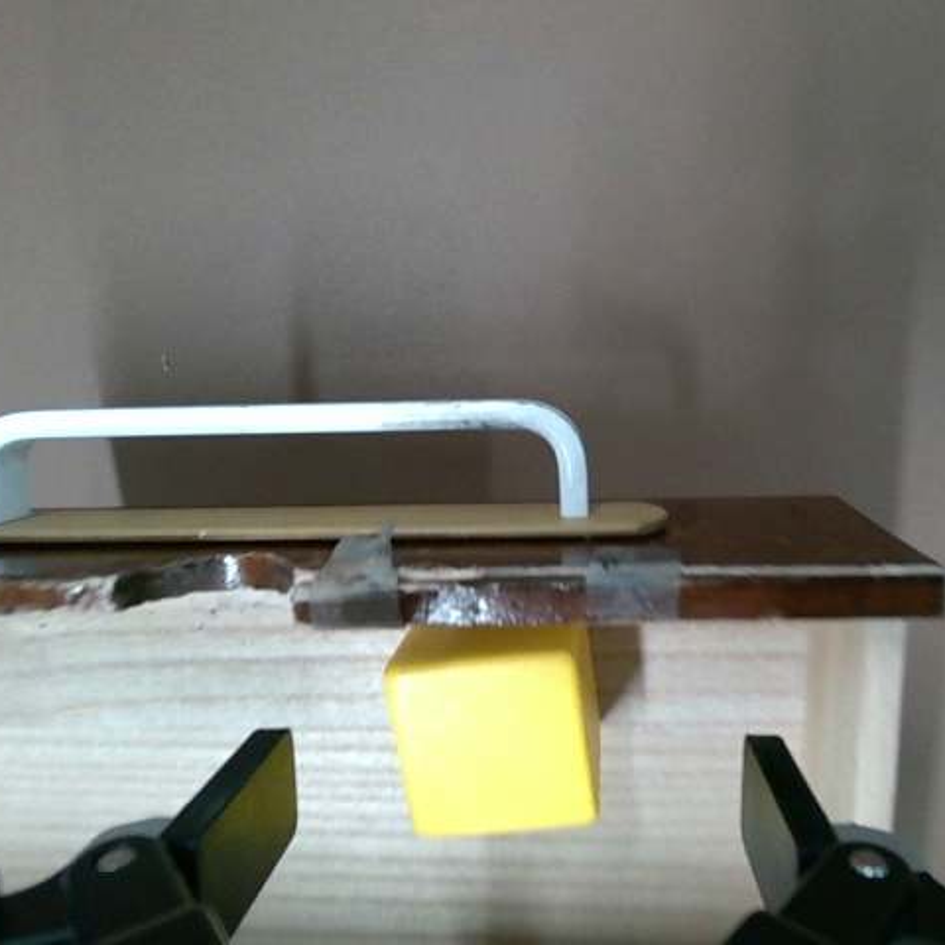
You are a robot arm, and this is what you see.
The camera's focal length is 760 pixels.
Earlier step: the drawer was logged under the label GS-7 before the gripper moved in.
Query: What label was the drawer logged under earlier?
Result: The drawer was logged under the label GS-7.
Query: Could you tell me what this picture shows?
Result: A robot gripper's two dark fingers are open on either side of a yellow block in a pale wooden drawer, whose chipped, taped dark front edge has a white handle.
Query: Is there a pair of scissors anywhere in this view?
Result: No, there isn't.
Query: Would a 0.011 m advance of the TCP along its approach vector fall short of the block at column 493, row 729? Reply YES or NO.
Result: YES.
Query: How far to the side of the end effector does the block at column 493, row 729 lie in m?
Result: Estimate: 0.010 m left.
